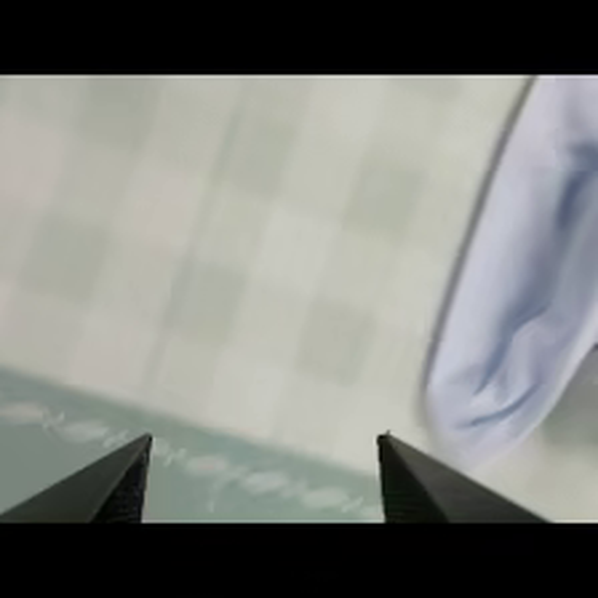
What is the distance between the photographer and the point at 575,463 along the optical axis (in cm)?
37.6

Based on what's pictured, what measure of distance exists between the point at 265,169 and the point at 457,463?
0.21 m

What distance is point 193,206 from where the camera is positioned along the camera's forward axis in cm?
35.1

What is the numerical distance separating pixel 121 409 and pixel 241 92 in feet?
0.63

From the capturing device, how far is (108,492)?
15.2 cm

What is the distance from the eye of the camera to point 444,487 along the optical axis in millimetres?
152

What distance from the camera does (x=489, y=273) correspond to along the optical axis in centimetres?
36.5

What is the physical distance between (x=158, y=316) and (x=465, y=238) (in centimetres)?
18.6

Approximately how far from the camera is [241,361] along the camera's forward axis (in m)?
0.36

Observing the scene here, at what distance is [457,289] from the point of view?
365 mm

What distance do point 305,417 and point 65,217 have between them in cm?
18.0

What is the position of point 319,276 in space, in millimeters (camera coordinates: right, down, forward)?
(35, -33, 358)

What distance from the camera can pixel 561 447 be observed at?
37.5 cm

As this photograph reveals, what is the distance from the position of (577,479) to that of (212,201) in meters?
0.28

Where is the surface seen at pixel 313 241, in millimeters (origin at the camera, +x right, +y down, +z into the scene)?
(31, -53, 357)

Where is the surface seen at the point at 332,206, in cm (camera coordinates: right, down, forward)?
(4.2, -7.3, 35.5)

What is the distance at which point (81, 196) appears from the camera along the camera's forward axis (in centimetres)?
34.7

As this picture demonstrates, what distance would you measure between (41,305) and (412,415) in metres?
0.23
